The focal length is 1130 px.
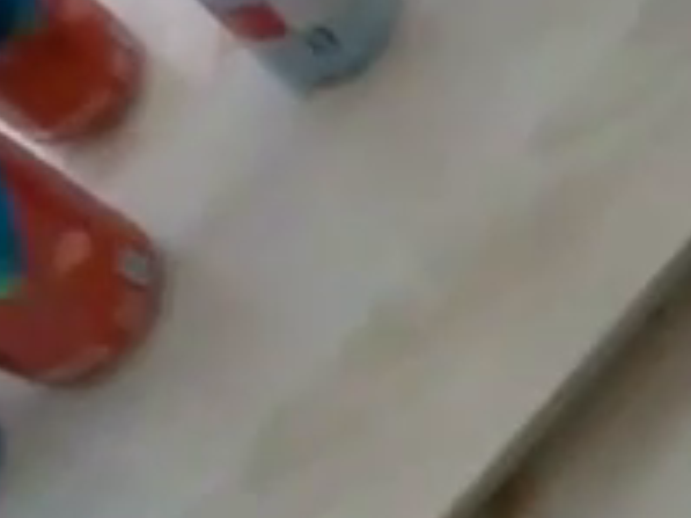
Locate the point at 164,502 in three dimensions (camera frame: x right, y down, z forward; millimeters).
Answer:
(-56, 79, 383)

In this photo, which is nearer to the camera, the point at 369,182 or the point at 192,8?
the point at 369,182

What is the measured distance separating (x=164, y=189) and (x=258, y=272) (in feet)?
0.190

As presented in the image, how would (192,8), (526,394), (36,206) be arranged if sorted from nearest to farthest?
(526,394) < (36,206) < (192,8)

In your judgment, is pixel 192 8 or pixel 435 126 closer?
pixel 435 126

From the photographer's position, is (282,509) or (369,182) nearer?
(282,509)

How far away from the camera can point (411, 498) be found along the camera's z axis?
33.9 centimetres

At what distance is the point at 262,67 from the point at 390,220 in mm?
90

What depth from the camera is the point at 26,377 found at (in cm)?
40.8

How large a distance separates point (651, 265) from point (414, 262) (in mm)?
80

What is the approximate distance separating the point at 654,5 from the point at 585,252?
0.090m

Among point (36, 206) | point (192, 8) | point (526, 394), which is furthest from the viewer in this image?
point (192, 8)

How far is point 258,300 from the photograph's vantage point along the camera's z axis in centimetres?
39.9

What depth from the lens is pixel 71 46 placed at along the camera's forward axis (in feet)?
1.670

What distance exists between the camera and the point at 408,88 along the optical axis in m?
0.406

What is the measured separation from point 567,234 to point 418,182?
59 millimetres

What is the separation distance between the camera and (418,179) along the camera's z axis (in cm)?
38.8

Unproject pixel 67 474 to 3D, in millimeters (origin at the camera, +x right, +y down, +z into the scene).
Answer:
(-90, 73, 408)

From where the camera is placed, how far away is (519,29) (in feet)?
1.293

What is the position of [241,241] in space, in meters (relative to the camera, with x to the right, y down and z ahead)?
(-0.033, -0.005, 0.413)

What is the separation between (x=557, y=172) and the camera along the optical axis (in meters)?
0.363

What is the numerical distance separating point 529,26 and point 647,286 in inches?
4.34

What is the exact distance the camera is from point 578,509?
1.175ft
